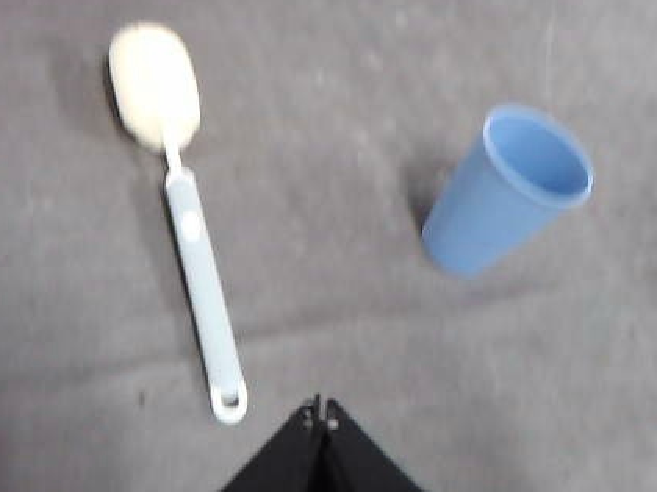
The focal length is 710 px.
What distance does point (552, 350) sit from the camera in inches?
20.46

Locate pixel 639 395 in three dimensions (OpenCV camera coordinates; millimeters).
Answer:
(230, 112, 526)

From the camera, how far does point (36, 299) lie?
1.262 ft

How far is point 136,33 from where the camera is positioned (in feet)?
1.556

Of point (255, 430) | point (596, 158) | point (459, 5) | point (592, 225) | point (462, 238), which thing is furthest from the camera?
point (459, 5)

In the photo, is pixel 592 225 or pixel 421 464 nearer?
pixel 421 464

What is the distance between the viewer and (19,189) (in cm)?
42.3

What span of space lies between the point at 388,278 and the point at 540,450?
15.1 centimetres

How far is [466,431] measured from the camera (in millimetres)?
445

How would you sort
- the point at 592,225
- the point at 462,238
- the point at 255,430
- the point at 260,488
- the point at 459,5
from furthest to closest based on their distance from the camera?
the point at 459,5 > the point at 592,225 > the point at 462,238 > the point at 255,430 > the point at 260,488

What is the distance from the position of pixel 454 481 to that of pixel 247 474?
34.9 centimetres

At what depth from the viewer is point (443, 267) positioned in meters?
0.527

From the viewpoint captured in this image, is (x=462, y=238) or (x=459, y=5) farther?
(x=459, y=5)

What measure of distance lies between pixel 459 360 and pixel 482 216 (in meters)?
0.098

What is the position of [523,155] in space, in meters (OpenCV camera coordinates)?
(0.138, -0.064, 0.509)

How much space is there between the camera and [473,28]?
76.4 centimetres

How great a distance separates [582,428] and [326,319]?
195 millimetres

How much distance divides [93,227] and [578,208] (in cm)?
42.4

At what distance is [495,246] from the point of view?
49.1 cm

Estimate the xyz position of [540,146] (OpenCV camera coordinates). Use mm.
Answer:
(148, -70, 504)

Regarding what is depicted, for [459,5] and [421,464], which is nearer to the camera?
[421,464]

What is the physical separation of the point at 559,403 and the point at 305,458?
425 mm

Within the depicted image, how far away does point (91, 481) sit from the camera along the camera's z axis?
1.110 feet
